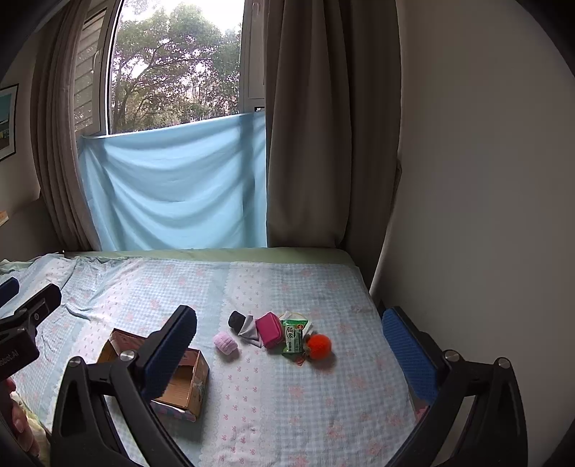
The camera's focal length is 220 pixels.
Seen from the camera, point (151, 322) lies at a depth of 654 mm.
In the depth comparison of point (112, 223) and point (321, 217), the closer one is point (321, 217).
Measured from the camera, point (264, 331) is 628 mm away.
